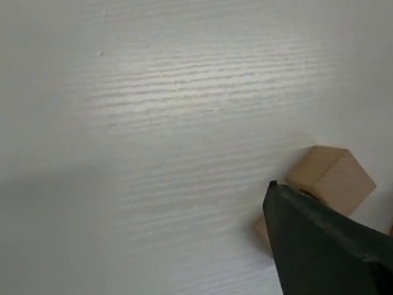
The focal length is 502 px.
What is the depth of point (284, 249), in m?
0.14
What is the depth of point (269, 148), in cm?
29.4
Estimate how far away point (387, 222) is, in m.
0.32
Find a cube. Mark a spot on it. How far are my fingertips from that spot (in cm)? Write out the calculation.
Where the fingertips would meet: pixel (113, 197), depth ≈ 14.9 cm
Cube: pixel (334, 179), depth ≈ 27.3 cm
Ahead = object depth − fingertip depth = 27.3 − 14.9 = 12.4 cm
Right of the fingertips ≈ 11.5 cm
Down from the fingertips ≈ 0.6 cm
Total distance = √(ahead² + right² + down²) = √(12.4² + 11.5² + 0.6²) = 16.9 cm
